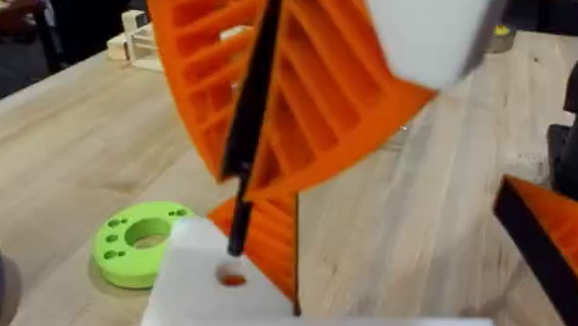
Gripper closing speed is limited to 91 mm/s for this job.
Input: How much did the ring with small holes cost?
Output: Can't tell from the photo.
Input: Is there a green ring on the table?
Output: Yes, a bright green ring is lying on the table.
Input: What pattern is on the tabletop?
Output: It has a pale wood grain pattern.
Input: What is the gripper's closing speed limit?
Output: The closing speed limit is 91 mm/s.
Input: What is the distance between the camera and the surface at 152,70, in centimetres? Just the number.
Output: 71.6
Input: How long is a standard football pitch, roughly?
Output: A standard football pitch is roughly 105 metres long.
